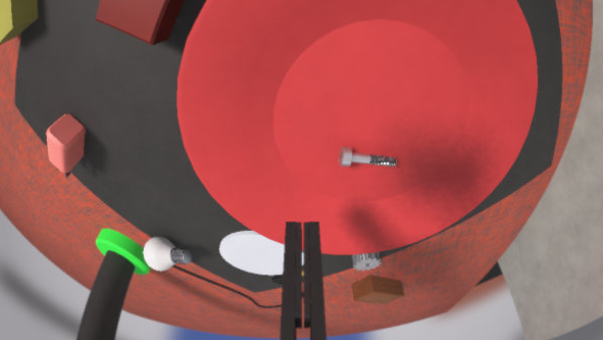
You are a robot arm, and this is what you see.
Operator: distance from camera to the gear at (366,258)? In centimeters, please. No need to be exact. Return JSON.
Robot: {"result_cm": 20}
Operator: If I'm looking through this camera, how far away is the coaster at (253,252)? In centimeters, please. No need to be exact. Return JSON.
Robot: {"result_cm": 21}
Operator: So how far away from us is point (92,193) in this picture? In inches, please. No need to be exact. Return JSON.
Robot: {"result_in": 7}
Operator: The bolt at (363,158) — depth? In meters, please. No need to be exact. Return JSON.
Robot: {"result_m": 0.12}
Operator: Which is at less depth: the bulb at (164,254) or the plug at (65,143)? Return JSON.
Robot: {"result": "plug"}
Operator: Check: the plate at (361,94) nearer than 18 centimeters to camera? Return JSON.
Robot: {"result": true}
